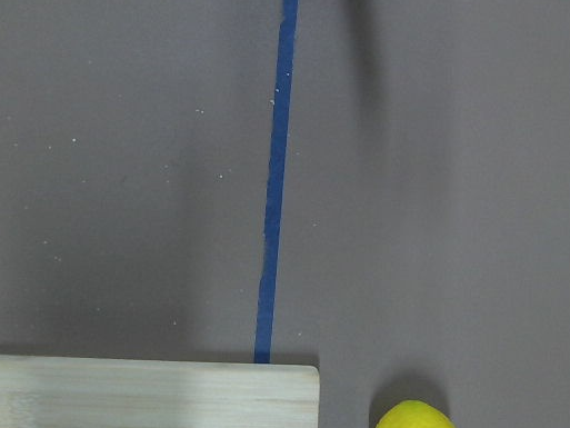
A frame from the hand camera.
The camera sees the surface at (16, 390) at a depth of 30.4 cm.
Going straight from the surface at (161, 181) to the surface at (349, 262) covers 12.7 cm.
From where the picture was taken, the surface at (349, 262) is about 32.2 cm away.
